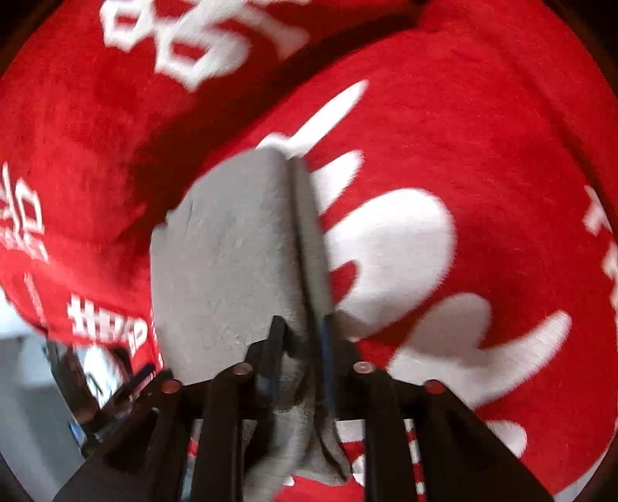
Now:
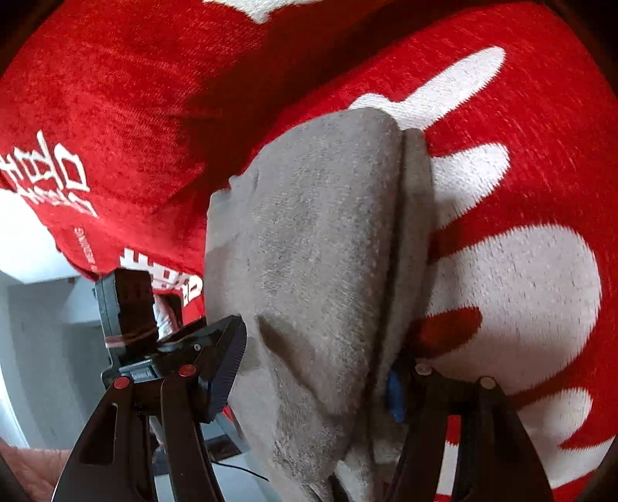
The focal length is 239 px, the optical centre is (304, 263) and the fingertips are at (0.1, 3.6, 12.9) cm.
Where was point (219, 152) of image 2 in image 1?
[158, 193]
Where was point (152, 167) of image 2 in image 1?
[104, 206]
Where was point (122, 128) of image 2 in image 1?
[82, 171]
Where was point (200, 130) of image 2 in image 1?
[145, 174]
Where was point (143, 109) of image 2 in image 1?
[102, 154]
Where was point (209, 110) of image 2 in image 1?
[154, 160]
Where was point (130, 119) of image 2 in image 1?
[90, 163]
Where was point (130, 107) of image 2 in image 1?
[91, 151]
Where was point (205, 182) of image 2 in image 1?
[146, 222]
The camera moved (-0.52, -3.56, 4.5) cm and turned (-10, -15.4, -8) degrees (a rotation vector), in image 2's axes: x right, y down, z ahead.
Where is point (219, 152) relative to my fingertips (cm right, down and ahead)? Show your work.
Match in image 1: (158, 193)
Lens distortion: too large to triangulate
Estimated depth ≈ 22.7 cm
Right of the camera ≈ -9.2 cm
Down from the camera ≈ -12.0 cm
Offset = (right, down, depth) - fingertips = (-9.2, -12.0, 22.7) - (0.1, 3.6, 12.9) = (-9.3, -15.6, 9.8) cm
Would closing now pinch that exact spot? no
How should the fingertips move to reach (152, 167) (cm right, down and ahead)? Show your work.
Match in image 1: (104, 206)
Lens distortion: too large to triangulate
Estimated depth ≈ 21.6 cm
Right of the camera ≈ -17.3 cm
Down from the camera ≈ -11.0 cm
Offset = (right, down, depth) - fingertips = (-17.3, -11.0, 21.6) - (0.1, 3.6, 12.9) = (-17.4, -14.6, 8.7) cm
Would closing now pinch that exact spot? no
